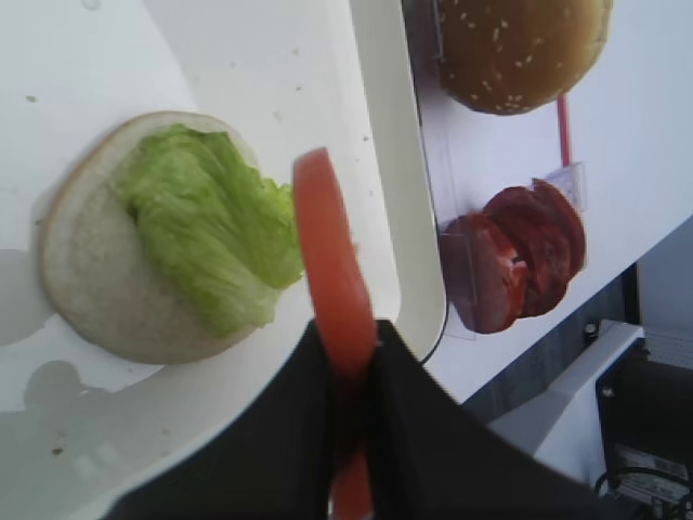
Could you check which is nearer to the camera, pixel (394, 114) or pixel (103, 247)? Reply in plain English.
pixel (103, 247)
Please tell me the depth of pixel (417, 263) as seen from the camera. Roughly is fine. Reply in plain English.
Estimated at 272mm.
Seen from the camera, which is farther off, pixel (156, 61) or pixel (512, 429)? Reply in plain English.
Pixel (512, 429), it's more distant.
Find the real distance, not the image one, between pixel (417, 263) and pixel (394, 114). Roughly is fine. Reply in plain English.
76mm or so.
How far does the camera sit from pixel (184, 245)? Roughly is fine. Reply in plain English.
It's roughly 180mm from the lens.
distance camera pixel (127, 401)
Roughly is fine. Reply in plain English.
Close to 193mm.
